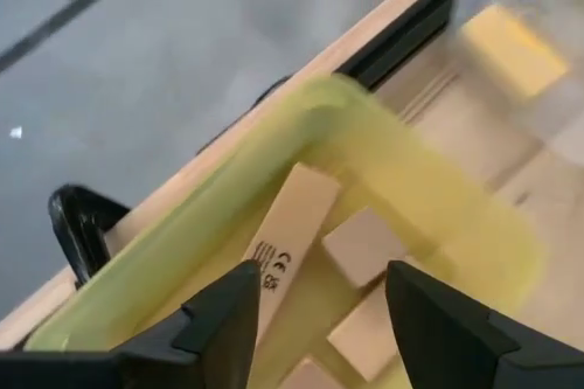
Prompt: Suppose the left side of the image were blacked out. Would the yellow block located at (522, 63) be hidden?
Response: no

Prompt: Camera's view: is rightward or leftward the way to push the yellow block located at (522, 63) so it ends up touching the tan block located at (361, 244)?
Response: leftward

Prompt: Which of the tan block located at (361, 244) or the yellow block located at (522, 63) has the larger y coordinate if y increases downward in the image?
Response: the tan block

